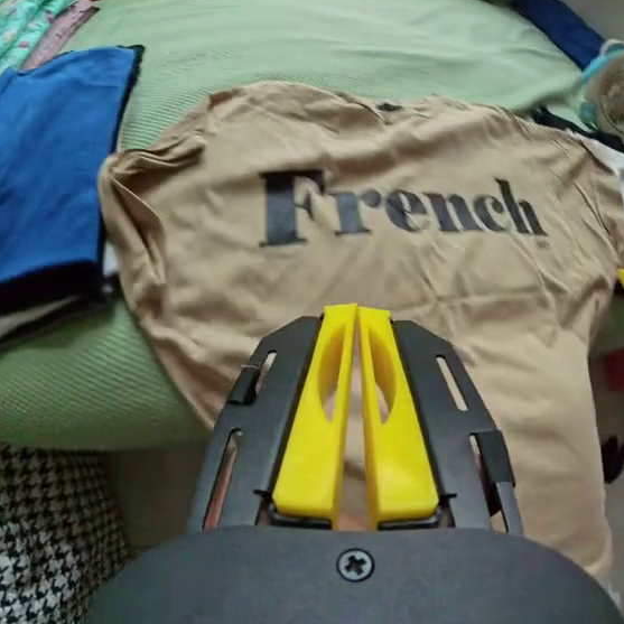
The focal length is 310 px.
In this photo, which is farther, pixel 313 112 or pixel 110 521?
pixel 110 521

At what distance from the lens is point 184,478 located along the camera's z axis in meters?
0.604

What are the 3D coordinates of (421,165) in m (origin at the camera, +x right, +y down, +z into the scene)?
(0.130, -0.184, 0.351)

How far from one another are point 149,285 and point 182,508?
57.4cm

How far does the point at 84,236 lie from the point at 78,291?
0.157 feet

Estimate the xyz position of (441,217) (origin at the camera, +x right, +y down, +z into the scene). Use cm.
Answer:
(14.4, -10.9, 32.8)

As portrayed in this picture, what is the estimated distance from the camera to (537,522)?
7.26 inches

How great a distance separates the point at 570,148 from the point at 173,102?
59.2cm

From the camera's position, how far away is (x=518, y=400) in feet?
0.753

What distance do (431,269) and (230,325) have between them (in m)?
0.202

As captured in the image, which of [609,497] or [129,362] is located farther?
[609,497]

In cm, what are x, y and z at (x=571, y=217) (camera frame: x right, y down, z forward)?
(37.8, -14.8, 35.2)

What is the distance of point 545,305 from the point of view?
1.002ft

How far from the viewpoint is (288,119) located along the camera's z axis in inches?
13.62

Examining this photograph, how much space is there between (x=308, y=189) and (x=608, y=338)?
0.478 meters

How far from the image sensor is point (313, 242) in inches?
11.90

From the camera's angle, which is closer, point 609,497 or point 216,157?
point 216,157

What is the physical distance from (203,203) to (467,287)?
0.281 metres

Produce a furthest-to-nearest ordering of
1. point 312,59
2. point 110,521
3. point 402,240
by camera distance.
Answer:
1. point 110,521
2. point 312,59
3. point 402,240

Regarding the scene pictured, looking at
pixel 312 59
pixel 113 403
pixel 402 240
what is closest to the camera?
pixel 113 403

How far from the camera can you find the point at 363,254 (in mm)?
301

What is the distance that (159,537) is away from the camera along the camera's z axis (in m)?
0.555

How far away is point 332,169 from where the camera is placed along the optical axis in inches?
12.83
